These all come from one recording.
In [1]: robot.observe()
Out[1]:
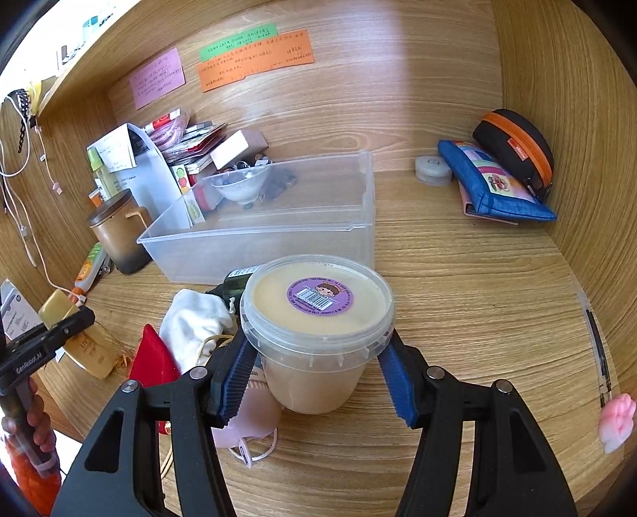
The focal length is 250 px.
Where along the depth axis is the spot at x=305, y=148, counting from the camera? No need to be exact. 0.40 metres
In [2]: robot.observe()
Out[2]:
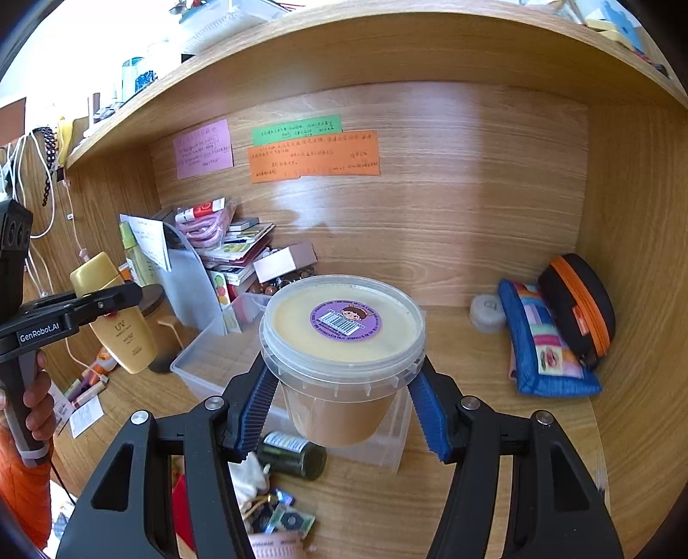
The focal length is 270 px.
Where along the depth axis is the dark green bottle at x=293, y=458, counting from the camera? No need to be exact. 0.19 metres
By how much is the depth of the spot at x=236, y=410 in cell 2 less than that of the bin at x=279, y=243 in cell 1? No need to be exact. 0.12 metres
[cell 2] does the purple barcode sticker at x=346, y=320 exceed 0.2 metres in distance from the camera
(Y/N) N
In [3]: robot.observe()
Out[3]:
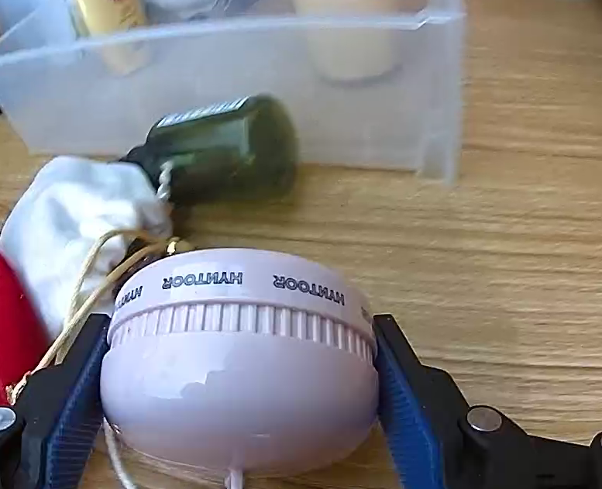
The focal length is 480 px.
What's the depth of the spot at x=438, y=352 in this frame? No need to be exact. 0.15 metres
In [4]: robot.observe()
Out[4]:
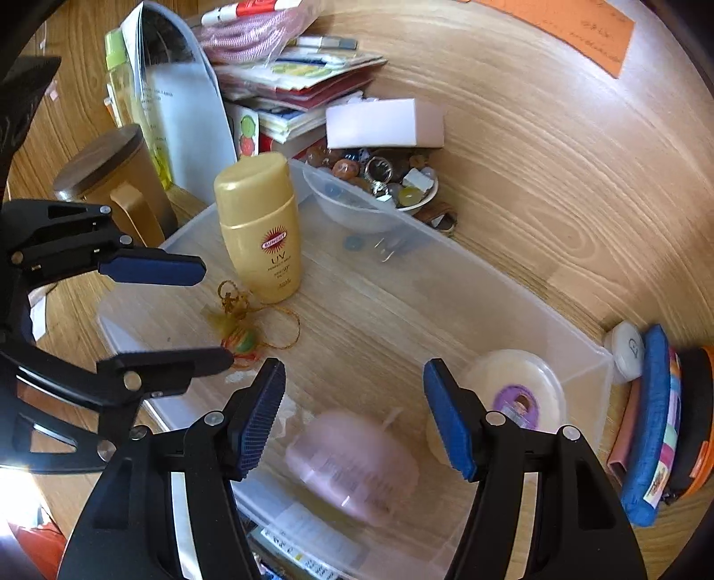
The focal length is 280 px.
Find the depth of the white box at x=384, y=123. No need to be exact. 0.16 metres
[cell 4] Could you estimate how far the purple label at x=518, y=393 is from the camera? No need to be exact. 0.11 metres
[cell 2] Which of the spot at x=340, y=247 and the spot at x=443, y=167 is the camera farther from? the spot at x=340, y=247
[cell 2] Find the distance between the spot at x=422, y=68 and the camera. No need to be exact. 0.20 metres
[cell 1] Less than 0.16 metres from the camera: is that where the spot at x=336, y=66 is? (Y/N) N
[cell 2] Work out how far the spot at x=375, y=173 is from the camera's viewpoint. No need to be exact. 0.34 metres
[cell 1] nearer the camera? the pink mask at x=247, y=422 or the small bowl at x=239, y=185 the pink mask
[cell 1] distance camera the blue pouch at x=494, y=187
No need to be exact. 0.21 metres
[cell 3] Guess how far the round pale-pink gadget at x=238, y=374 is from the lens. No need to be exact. 0.08 metres
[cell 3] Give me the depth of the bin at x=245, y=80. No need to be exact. 0.18 metres
